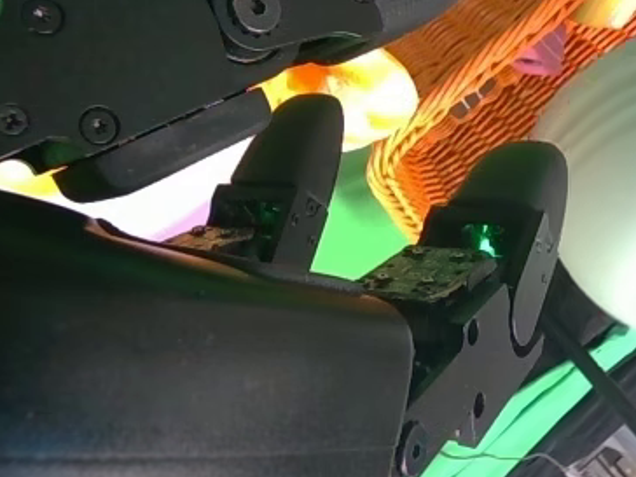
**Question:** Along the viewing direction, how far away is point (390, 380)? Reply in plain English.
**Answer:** Its depth is about 7.8 cm.

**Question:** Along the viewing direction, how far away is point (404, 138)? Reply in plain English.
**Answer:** Its depth is about 32.9 cm.

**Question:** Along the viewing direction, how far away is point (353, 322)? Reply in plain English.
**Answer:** Its depth is about 7.4 cm.

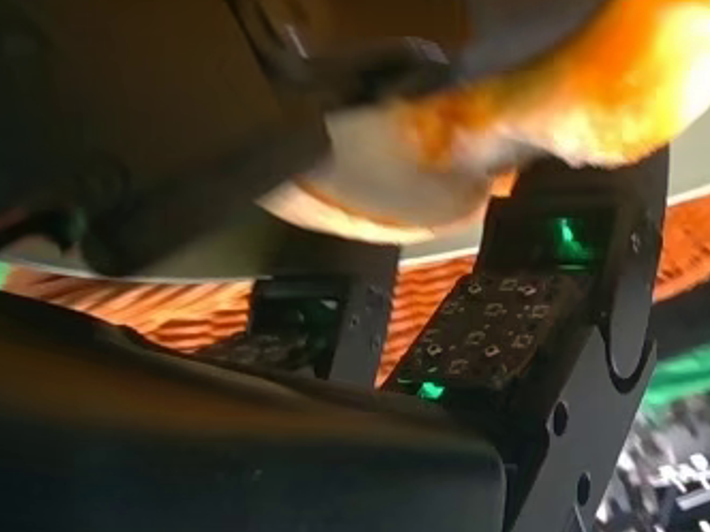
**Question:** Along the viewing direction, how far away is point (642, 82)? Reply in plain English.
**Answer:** Its depth is about 9.2 cm.

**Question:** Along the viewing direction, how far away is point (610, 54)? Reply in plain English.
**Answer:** Its depth is about 9.2 cm.

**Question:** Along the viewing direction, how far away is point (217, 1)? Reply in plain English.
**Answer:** Its depth is about 7.7 cm.

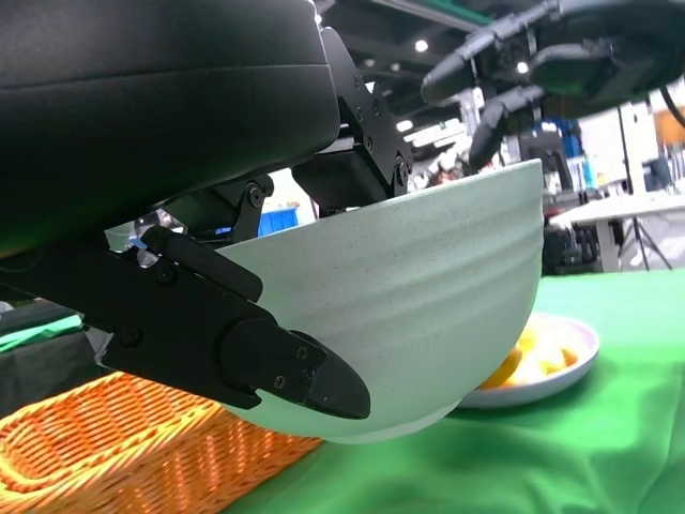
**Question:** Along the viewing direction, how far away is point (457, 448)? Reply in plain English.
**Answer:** Its depth is about 30.7 cm.

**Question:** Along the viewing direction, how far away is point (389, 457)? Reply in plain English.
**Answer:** Its depth is about 31.5 cm.

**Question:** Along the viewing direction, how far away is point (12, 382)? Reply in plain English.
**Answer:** Its depth is about 72.3 cm.

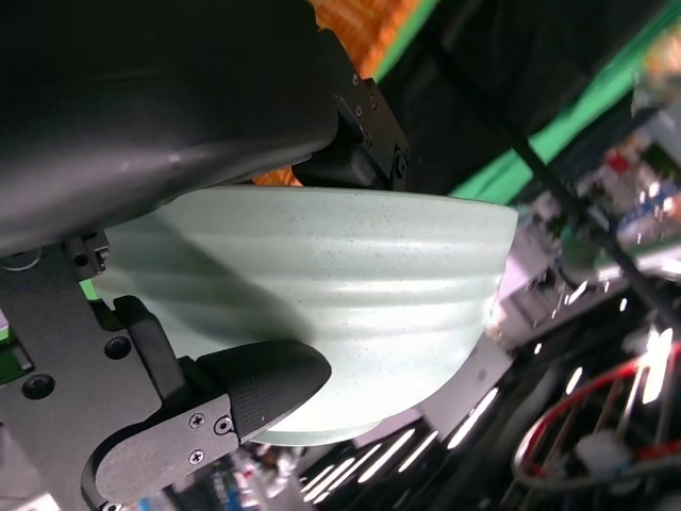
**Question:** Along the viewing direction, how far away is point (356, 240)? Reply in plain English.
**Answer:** Its depth is about 9.1 cm.

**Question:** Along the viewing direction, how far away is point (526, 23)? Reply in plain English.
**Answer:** Its depth is about 65.8 cm.

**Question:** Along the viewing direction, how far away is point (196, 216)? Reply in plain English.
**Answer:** Its depth is about 8.8 cm.

